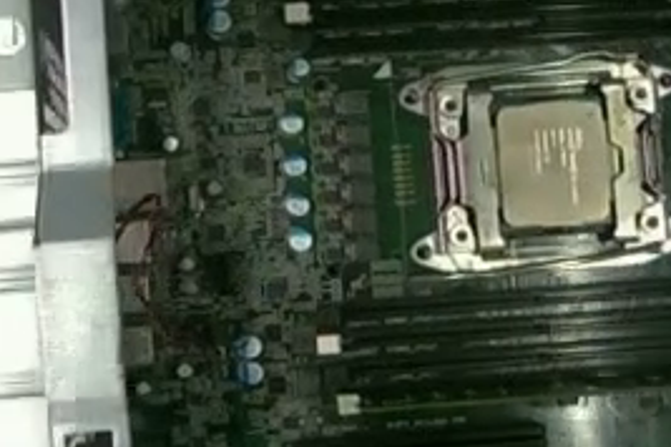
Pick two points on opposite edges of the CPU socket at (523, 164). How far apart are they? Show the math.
Physical span ≈ 8.2 cm
Edge pixels: (433, 171), (658, 156)
Apparent span = sqrt((658 - 433)^2 + (171 - 156)^2) = 225 px
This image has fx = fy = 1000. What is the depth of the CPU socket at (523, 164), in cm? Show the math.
Distance from the camera = focal length * physical span / apparent span = 1000 * 8.2 / 225 = 36.4 cm
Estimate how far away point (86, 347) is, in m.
0.204
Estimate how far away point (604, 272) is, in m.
0.357
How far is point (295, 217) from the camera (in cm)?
35.6
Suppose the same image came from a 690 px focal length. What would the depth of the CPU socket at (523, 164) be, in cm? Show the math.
Distance from the camera = focal length * physical span / apparent span = 690 * 8.2 / 225 = 25.1 cm
